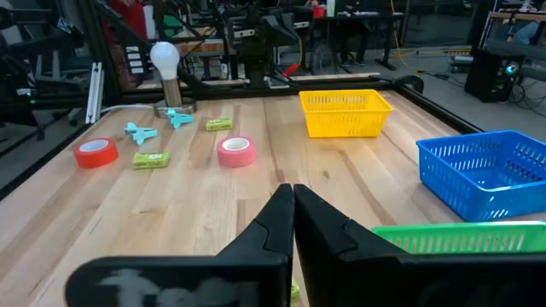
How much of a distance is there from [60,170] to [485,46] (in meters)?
3.945

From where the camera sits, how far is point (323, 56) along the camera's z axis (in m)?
3.522

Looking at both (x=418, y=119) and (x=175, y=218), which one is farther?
(x=418, y=119)

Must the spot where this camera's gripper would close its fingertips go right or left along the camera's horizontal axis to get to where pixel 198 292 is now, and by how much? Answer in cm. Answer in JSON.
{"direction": "left", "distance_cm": 1.9}

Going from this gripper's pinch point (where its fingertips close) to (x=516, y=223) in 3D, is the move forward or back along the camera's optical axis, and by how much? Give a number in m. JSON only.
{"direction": "forward", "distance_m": 0.117}

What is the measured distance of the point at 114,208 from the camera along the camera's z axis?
13.77 inches

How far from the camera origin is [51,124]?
9.126 feet

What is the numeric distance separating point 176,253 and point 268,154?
22.0 centimetres

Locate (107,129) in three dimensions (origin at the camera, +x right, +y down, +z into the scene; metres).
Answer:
(-0.337, -0.046, 0.568)

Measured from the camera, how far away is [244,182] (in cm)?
39.2

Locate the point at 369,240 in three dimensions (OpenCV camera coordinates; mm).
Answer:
(23, 21, 64)

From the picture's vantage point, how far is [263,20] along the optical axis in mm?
510

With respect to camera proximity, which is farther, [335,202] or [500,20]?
[500,20]

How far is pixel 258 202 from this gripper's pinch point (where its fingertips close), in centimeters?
25.0

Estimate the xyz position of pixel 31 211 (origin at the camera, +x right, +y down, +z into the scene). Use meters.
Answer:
(-0.304, 0.077, 0.348)

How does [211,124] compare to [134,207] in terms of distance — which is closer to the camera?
[134,207]

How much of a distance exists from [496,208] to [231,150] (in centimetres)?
34.1

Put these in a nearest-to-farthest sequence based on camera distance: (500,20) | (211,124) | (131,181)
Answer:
(131,181), (211,124), (500,20)

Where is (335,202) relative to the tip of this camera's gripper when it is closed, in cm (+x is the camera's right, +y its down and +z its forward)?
(7.1, 4.6, 24.0)

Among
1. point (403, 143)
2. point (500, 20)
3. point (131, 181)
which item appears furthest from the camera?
point (500, 20)

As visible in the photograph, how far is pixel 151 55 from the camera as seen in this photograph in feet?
1.898

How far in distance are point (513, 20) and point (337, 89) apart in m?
3.616

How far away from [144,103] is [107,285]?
29.03 inches

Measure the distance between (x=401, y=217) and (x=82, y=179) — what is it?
0.442 meters

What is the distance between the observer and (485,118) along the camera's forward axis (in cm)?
253.3

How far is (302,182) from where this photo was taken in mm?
390

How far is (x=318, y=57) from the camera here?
137.72 inches
